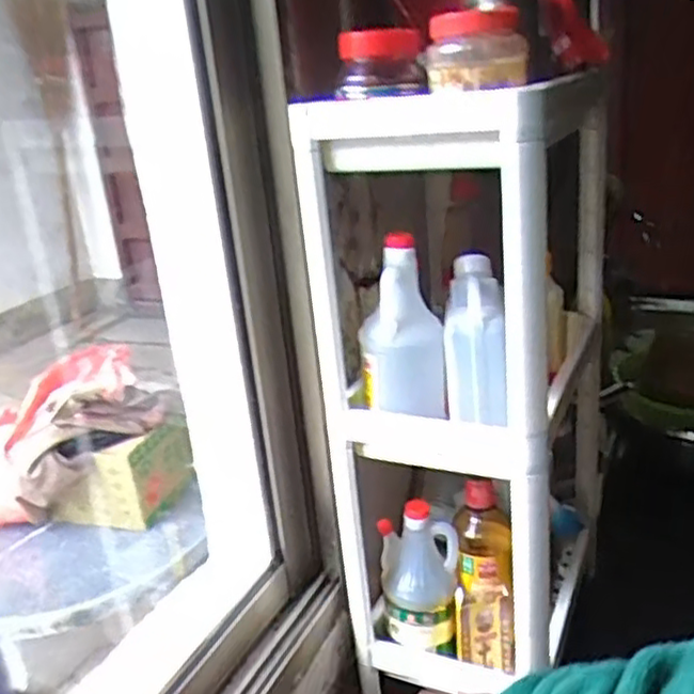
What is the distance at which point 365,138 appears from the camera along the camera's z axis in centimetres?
63.1

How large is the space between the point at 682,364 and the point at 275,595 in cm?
89.4

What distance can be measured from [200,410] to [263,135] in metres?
0.340

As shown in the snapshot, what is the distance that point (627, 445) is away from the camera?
136.1 cm

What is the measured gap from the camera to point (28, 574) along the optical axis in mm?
1780

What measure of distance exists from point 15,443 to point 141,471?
1.148 feet

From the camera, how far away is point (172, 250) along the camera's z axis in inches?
31.27

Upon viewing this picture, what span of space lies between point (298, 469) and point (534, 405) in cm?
28.6

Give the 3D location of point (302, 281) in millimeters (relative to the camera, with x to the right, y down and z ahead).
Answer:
(-44, -65, 727)

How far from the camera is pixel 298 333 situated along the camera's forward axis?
0.767 metres

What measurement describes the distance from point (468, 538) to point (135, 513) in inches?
46.61

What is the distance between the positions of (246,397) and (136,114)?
0.313 metres

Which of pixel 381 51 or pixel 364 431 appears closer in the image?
pixel 381 51

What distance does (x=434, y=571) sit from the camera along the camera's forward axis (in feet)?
2.688

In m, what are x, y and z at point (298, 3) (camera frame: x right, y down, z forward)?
(-0.043, -0.304, 0.654)

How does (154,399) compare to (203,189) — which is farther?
(154,399)

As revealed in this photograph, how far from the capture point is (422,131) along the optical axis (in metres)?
0.598

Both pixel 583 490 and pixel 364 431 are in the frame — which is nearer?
pixel 364 431

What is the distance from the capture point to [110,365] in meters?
2.083

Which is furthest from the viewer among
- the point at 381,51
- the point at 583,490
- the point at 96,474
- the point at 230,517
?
the point at 96,474

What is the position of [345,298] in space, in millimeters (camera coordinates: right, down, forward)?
(-2, -52, 796)

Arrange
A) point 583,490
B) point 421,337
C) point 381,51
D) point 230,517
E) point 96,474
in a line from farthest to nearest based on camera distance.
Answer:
point 96,474
point 583,490
point 230,517
point 421,337
point 381,51

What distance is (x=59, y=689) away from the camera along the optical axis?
6.690 ft
